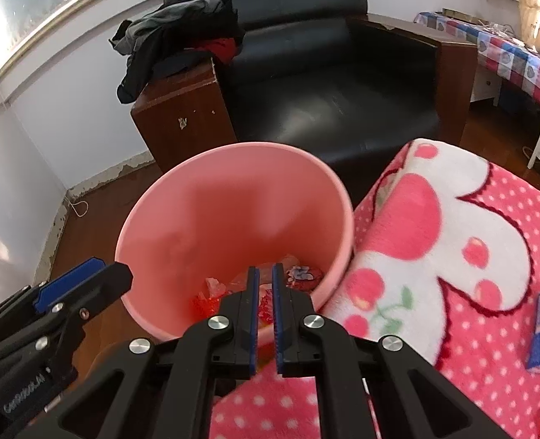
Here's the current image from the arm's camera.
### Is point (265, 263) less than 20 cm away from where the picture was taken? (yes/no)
No.

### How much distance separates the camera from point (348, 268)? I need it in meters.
0.194 m.

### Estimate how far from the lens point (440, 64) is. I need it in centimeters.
43.9 cm.

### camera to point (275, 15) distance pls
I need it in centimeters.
70.7 cm.

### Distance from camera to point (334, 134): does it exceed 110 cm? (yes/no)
No.

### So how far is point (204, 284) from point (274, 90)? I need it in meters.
0.656 m.

